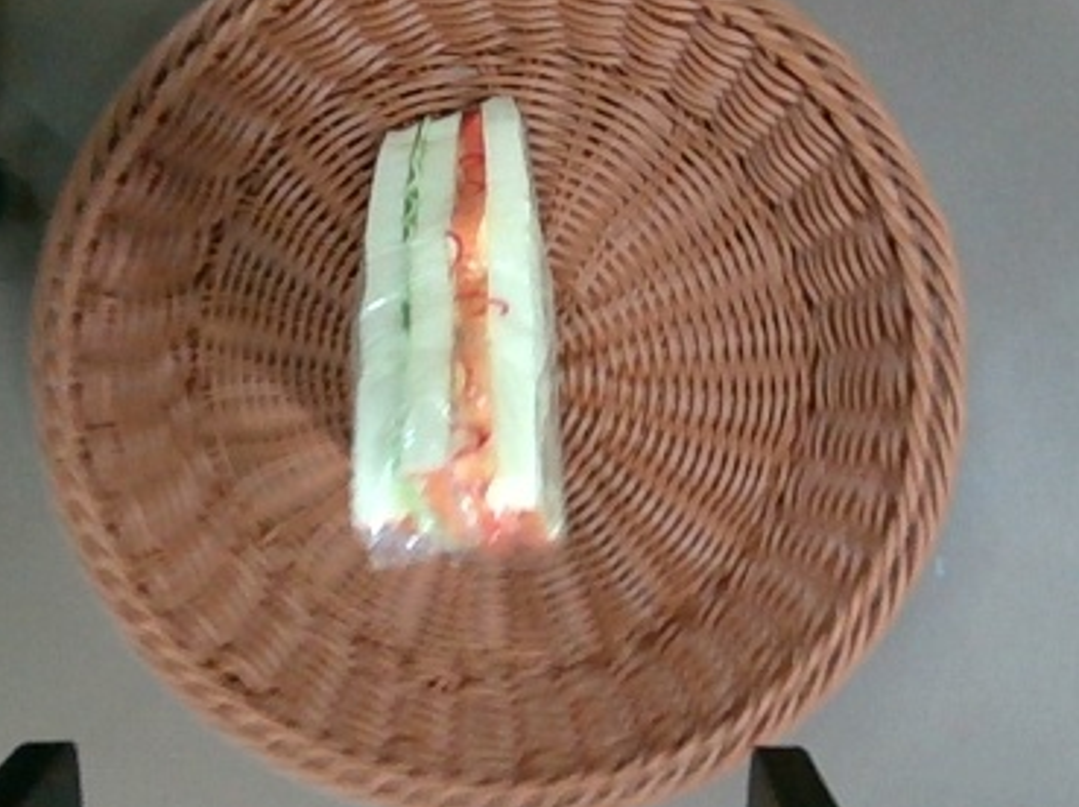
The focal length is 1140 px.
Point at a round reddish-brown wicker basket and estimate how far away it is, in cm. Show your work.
Position in the image: (755, 302)
Edge pixels: (36, 365), (960, 365)
Apparent span = 960 - 36 = 924 px
True span: about 29.0 cm
Depth = focal length * true span / apparent span = 1140 * 29.0 / 924 = 35.8 cm
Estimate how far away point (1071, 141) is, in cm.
38.3
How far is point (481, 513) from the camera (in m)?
0.28
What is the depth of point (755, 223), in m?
0.38
